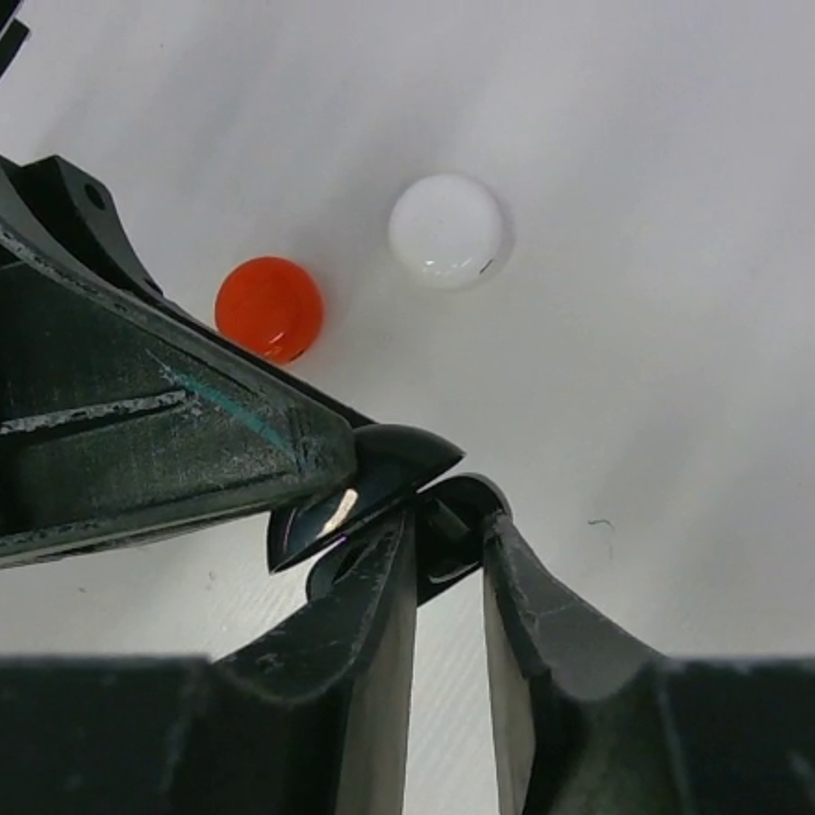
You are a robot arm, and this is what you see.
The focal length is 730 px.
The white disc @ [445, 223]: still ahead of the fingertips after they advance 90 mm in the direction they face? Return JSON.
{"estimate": true}
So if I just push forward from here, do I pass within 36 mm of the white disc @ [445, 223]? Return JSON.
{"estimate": false}
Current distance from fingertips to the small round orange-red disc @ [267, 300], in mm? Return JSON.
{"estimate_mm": 204}
